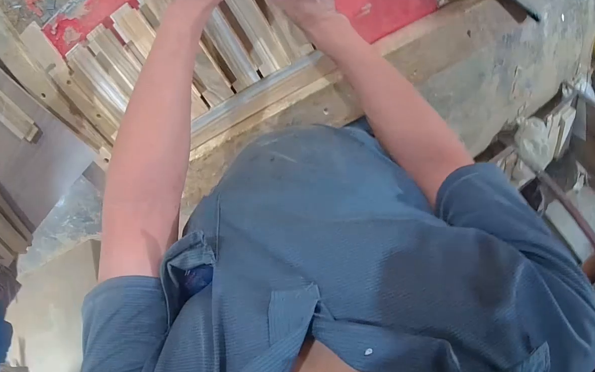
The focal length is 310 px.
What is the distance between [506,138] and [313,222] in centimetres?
254.8

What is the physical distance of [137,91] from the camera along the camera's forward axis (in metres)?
0.28

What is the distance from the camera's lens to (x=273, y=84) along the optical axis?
496 millimetres

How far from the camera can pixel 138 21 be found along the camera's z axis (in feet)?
1.20

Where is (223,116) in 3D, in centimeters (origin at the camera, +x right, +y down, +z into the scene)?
(-12.5, -11.7, 50.3)

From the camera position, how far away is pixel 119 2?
1.127ft

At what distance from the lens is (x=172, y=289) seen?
0.25 metres

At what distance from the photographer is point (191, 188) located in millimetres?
557

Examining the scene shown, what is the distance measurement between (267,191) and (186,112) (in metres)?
0.12

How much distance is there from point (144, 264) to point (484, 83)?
6.357 ft

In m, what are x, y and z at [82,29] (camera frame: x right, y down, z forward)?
(-0.328, -0.240, 0.349)

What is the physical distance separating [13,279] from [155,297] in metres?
1.03

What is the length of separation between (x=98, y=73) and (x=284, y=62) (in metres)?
0.31

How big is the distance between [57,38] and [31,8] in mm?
77

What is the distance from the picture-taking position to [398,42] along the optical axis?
1.562 feet

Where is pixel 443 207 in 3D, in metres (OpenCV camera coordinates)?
(0.155, 0.025, 0.301)

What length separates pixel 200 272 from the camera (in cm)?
25.6

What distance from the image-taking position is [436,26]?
46.2cm
